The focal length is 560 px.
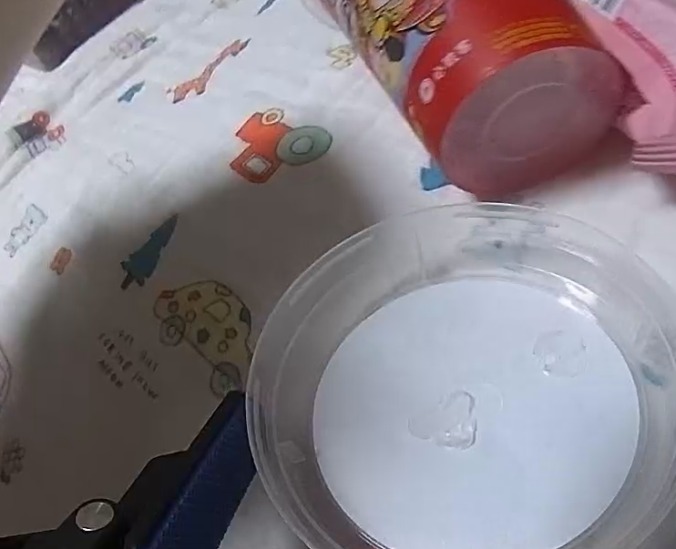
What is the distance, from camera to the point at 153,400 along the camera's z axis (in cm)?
15.8

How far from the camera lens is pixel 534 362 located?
0.400 feet

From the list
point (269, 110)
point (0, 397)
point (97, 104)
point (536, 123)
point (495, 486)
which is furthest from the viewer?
point (97, 104)

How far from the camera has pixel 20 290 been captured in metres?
0.208

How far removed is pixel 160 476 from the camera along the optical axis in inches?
3.50

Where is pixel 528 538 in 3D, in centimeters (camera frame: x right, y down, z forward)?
(3.7, 5.6, 10.3)

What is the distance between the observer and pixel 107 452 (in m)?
0.152

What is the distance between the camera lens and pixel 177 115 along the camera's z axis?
24.6cm

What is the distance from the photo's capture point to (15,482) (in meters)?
0.155

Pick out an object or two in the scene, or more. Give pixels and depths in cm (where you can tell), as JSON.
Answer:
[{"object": "red printed cup", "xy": [459, 22], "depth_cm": 12.7}, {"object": "clear plastic lid", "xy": [475, 404]}]

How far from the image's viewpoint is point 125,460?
0.490 ft

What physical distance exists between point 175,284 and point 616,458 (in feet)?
0.463

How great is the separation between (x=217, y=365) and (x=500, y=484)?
3.37 inches

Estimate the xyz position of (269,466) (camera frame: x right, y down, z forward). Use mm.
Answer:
(-16, 41, 116)

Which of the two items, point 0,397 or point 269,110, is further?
point 269,110

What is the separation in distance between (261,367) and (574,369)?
71mm

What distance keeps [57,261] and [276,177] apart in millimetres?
99

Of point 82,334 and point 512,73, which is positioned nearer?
point 512,73
